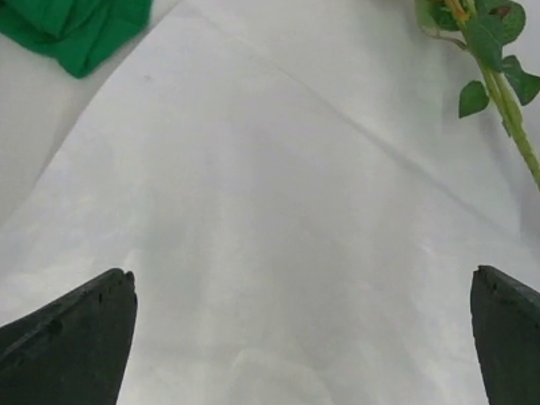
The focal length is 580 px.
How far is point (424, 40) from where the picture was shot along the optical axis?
37.8cm

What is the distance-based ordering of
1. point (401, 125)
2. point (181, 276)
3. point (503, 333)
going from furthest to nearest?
point (401, 125) → point (181, 276) → point (503, 333)

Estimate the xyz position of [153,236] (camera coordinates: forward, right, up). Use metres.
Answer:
(0.309, -0.061, -0.018)

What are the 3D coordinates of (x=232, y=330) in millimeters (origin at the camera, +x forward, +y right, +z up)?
(307, -19, -67)

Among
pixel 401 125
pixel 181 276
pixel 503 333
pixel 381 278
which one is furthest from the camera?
pixel 401 125

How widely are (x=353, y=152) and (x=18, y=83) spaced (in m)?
0.189

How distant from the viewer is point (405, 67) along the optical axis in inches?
14.59

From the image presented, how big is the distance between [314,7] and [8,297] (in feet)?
0.791

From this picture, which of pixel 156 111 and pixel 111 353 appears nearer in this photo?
pixel 111 353

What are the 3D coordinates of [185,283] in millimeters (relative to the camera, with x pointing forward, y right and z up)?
(307, -44, -43)

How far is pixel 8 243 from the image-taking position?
29.5 centimetres

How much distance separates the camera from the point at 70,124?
315 mm

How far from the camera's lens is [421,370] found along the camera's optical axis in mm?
328

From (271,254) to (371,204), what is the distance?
0.070m

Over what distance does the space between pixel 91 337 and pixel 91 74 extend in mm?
233

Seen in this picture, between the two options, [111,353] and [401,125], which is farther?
[401,125]

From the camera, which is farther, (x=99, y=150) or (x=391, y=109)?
(x=391, y=109)

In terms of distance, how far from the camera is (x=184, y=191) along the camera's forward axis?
1.043 ft

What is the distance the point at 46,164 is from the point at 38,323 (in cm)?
21.8

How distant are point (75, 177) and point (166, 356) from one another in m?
0.103

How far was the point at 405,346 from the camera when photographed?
0.329 metres

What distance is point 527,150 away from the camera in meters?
0.353

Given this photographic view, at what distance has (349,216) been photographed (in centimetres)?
33.8
